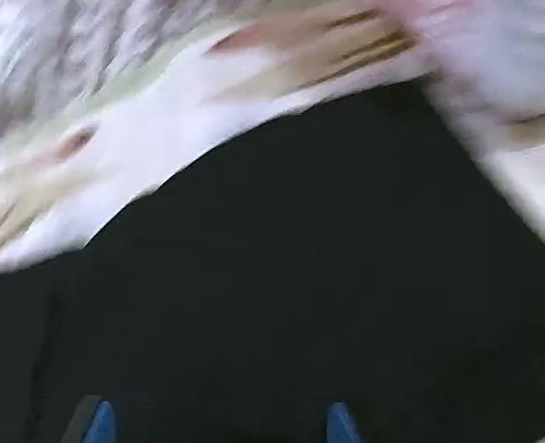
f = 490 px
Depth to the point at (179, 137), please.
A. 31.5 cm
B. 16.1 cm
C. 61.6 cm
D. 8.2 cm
A. 31.5 cm
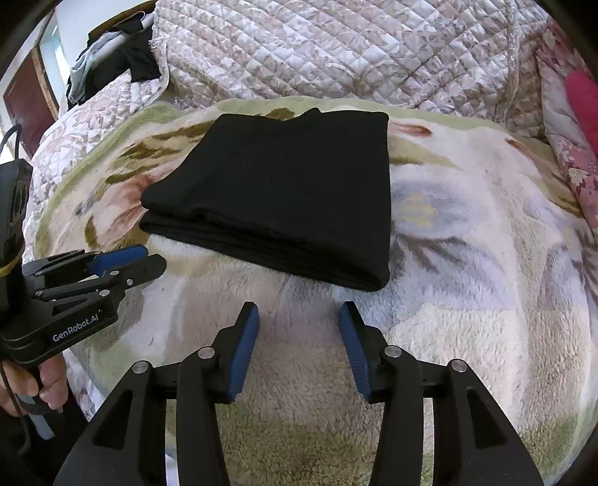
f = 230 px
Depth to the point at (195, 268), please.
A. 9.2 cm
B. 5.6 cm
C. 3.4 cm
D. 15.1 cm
D. 15.1 cm
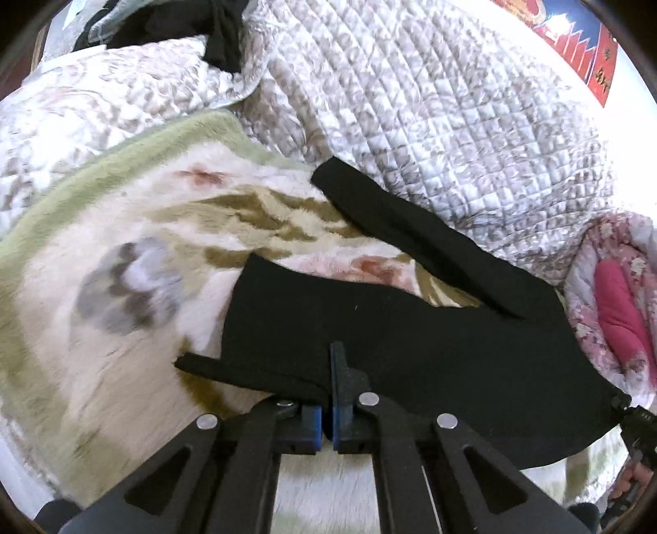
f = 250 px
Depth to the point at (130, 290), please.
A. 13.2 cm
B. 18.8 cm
A. 13.2 cm
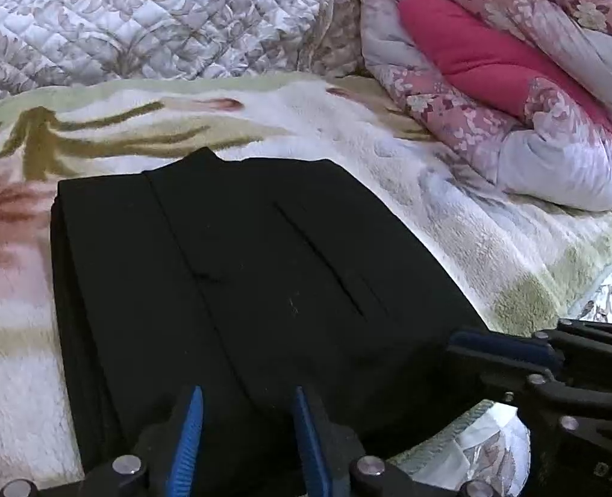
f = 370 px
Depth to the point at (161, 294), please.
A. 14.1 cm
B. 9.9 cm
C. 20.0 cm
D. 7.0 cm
A. 14.1 cm
